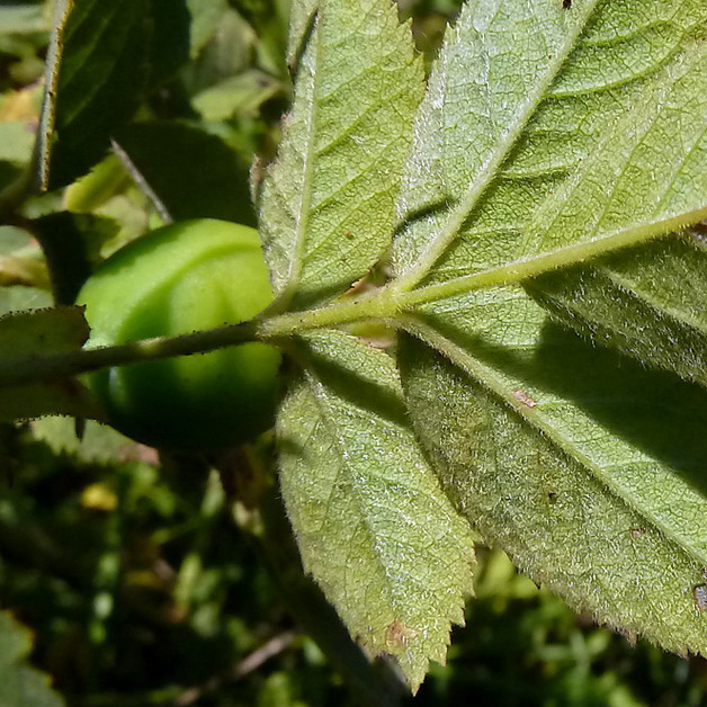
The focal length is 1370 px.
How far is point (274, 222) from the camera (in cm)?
8.2
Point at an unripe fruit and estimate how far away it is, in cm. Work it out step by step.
Location: (177, 306)
Edges: (177, 223), (195, 448)
Apparent span = √((195 − 177)² + (448 − 223)²) = 226 px
True span ≈ 1.4 cm
Depth = focal length × true span / apparent span = 1370 × 1.4 / 226 = 8.5 cm
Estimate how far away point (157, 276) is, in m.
0.087
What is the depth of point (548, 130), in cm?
7.7
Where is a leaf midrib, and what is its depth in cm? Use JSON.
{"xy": [612, 244], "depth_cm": 7.1}
